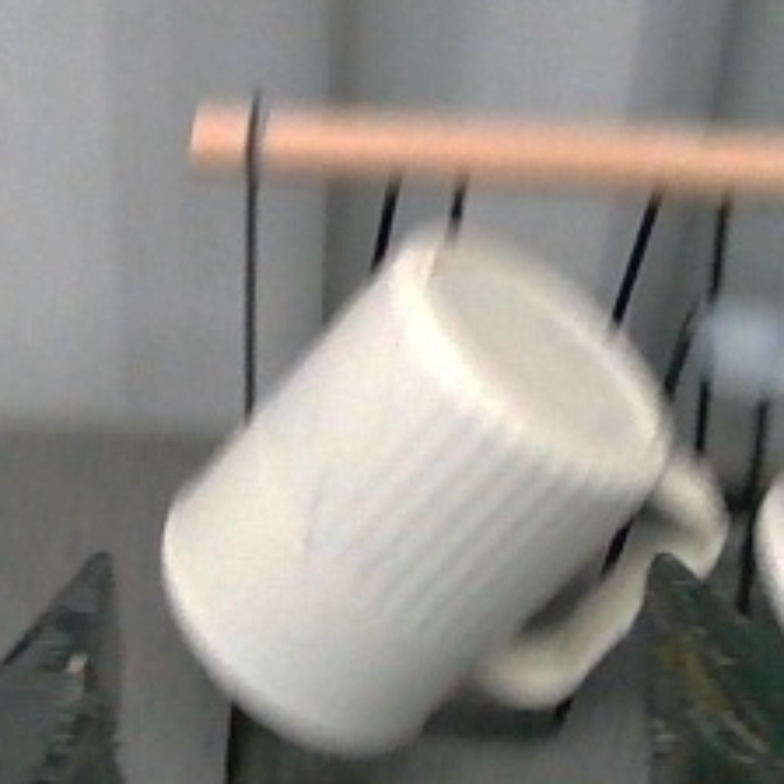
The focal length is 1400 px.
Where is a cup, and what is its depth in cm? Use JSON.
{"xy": [467, 435], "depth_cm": 27.6}
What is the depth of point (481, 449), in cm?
27.6
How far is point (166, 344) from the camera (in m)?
0.484
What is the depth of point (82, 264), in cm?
47.1
